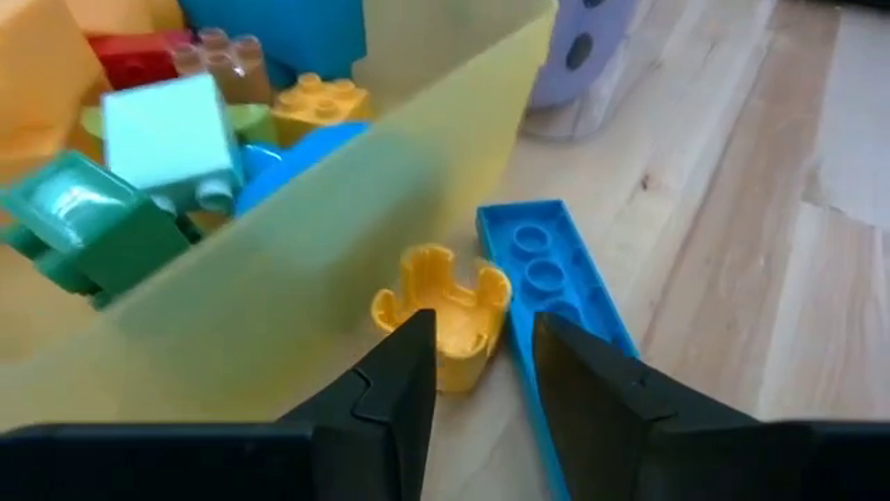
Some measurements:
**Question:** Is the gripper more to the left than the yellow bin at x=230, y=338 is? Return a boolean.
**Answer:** False

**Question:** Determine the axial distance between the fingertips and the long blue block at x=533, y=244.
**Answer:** Close to 2.0 inches.

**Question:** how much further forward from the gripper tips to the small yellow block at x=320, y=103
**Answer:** Approximately 4.0 inches.

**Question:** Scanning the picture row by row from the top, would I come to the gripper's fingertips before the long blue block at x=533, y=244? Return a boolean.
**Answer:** False.

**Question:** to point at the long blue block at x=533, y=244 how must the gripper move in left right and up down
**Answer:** 0.8 inches to the right and 0.2 inches up, roughly.

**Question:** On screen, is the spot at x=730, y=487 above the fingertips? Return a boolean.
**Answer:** False.

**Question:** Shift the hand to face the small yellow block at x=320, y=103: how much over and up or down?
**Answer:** That's 2.5 inches to the left and 2.0 inches up.

